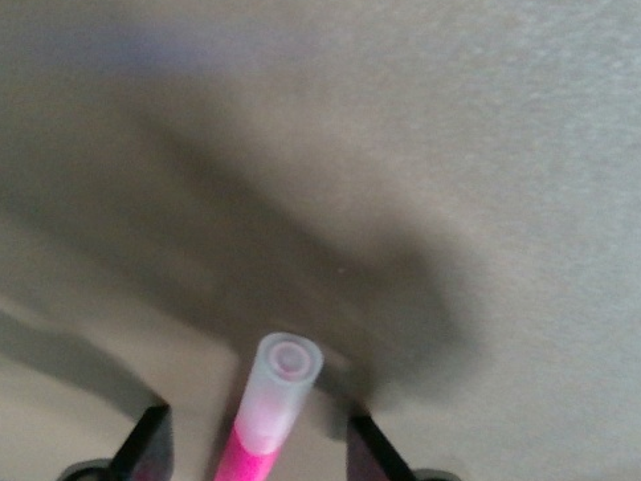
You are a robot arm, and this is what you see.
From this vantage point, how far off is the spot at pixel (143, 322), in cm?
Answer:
roughly 11.9 cm
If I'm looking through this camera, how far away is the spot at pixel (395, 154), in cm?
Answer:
roughly 8.7 cm
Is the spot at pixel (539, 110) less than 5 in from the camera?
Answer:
yep
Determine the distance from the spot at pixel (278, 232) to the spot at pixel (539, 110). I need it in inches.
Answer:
roughly 1.9 in
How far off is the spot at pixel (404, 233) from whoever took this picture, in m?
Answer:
roughly 0.098 m
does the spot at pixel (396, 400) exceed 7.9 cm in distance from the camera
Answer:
yep
